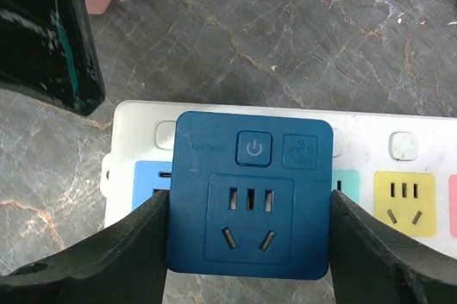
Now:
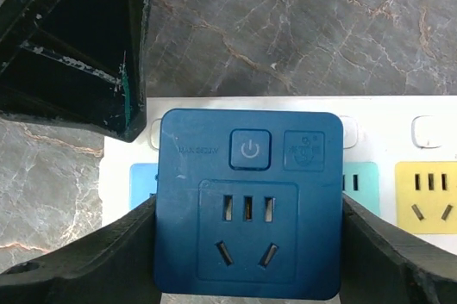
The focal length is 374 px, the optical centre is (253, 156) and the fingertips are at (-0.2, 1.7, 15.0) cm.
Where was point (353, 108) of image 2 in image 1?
[341, 122]
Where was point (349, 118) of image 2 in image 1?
[338, 130]
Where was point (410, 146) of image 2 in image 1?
[387, 158]
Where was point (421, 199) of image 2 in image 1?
[395, 205]
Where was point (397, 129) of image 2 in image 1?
[378, 142]
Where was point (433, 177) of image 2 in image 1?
[406, 186]
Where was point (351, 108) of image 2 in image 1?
[339, 122]
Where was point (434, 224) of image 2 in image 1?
[405, 227]
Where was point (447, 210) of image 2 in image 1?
[417, 216]
